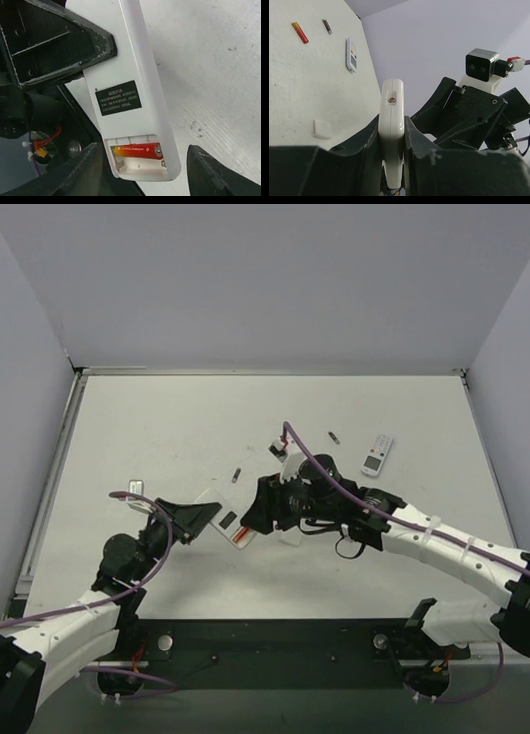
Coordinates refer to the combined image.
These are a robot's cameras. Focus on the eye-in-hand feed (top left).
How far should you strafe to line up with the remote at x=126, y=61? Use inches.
Left: 0.4 in
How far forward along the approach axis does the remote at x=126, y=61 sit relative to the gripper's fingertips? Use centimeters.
4.9 cm
